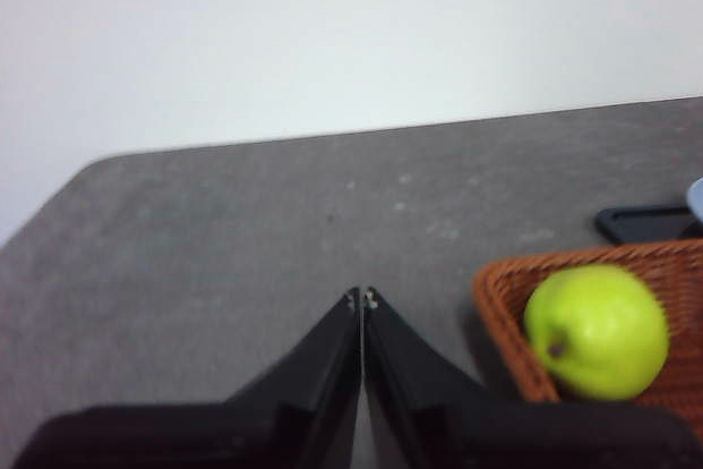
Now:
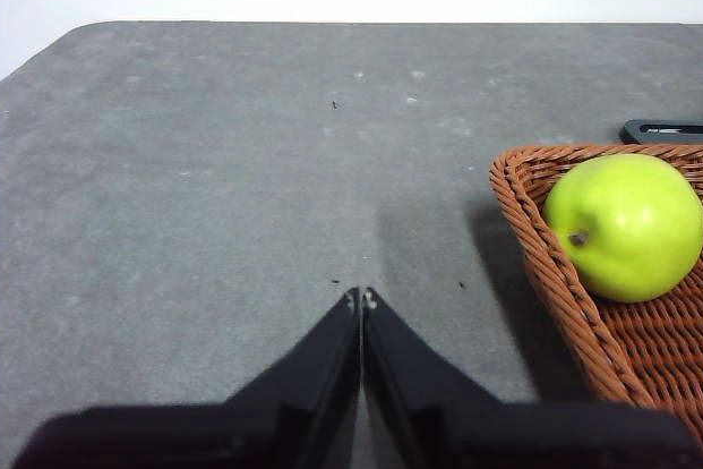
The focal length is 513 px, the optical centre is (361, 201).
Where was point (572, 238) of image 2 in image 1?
[549, 349]
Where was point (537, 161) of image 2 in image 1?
[513, 274]
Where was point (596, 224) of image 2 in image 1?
[568, 337]
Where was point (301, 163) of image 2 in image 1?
[303, 282]
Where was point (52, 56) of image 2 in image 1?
[68, 194]
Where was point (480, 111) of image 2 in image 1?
[464, 212]
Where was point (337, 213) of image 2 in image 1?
hidden
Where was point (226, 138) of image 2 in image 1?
[233, 263]
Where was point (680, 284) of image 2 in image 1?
[659, 377]
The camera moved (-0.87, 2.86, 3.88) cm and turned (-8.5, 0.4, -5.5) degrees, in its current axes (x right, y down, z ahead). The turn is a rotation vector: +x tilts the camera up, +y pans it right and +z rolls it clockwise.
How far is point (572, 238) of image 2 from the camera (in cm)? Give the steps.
Match in image 1: (549, 349)
Lens distortion: small
Without the rotation = (549, 349) rotated by (8.5, -0.4, 5.5) degrees = (528, 286)
Disparity in y = 286 − 238 = 48 px
Pixels from centre = 286 − 201 = 85 px
Depth = (focal length × move down − pixels from centre × move ahead) ÷ disparity = (513 × 2.86 − 85 × 3.88) ÷ 48 = (1467.18 − 329.8) ÷ 48 = 1137.38 ÷ 48 = 23.7 cm
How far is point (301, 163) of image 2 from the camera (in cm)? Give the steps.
Match in image 1: (303, 282)
Lens distortion: small
Without the rotation = (303, 282) rotated by (8.5, -0.4, 5.5) degrees = (296, 199)
Disparity in y = 199 − 163 = 36 px
Pixels from centre = 199 − 201 = -2 px
Depth = (focal length × move down − pixels from centre × move ahead) ÷ disparity = (513 × 2.86 − (-2) × 3.88) ÷ 36 = (1467.18 − (-7.76)) ÷ 36 = 1474.94 ÷ 36 = 41.0 cm
